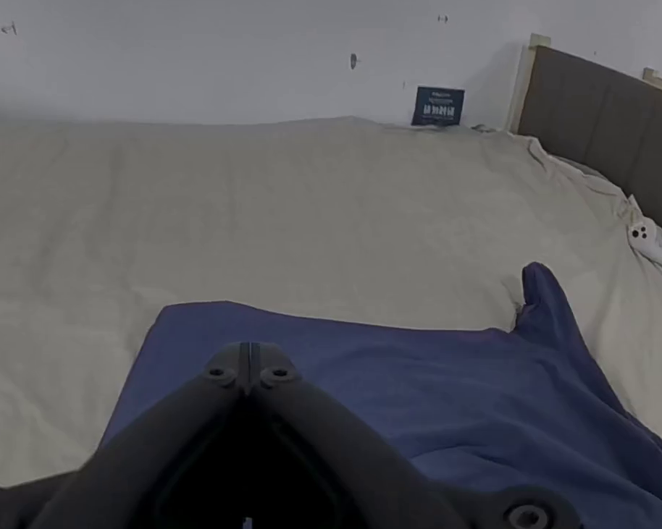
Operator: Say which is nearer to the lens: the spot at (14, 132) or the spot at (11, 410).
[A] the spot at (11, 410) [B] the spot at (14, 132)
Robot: [A] the spot at (11, 410)
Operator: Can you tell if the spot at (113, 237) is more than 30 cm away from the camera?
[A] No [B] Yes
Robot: [B] Yes
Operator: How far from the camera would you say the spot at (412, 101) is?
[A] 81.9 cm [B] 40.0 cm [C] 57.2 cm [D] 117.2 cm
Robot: [D] 117.2 cm
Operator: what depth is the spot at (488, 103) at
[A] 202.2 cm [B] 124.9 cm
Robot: [B] 124.9 cm
